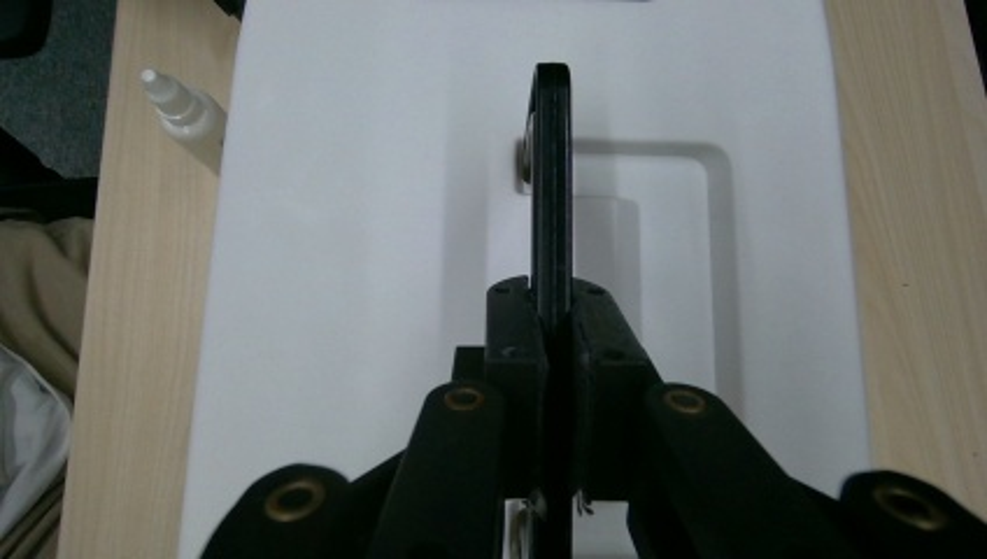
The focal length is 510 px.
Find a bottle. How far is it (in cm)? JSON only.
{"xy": [189, 110], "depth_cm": 26.3}
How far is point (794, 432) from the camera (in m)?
0.113
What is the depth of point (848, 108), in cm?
35.0
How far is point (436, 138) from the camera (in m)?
0.133
